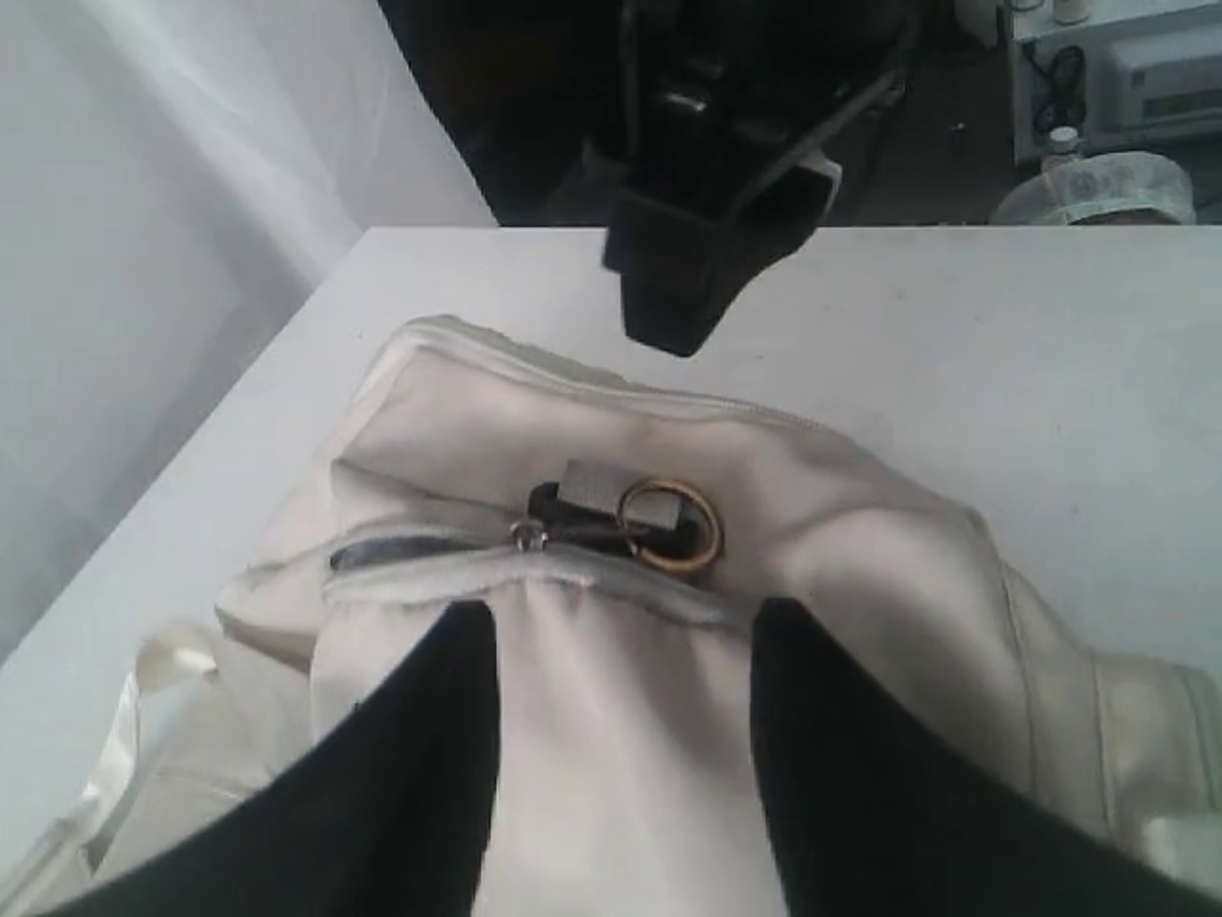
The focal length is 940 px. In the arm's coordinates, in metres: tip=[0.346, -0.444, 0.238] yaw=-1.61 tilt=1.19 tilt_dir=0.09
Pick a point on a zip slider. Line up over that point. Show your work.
Zip slider: pixel (526, 541)
Spot straight below the gripper: below the image
Gap right in the image ≈ -0.041 m
Gap up in the image ≈ 0.077 m
Image right, in the arm's axes = (cos(yaw), sin(yaw)) = (cos(-1.61), sin(-1.61)) = (-0.039, -0.999)
Image up, in the arm's axes = (-sin(yaw), cos(yaw)) = (0.999, -0.039)
Move = gap right · image right + gap up · image up = -0.041 · (-0.039, -0.999) + 0.077 · (0.999, -0.039) = (0.079, 0.038) m
New position = tip + move = (0.346, -0.444) + (0.079, 0.038) = (0.425, -0.406) m
Length of the move = √(0.079² + 0.038²) = 0.088 m
Lined up before moving (within 0.02 m)? 0.088 ≥ 0.02, so no
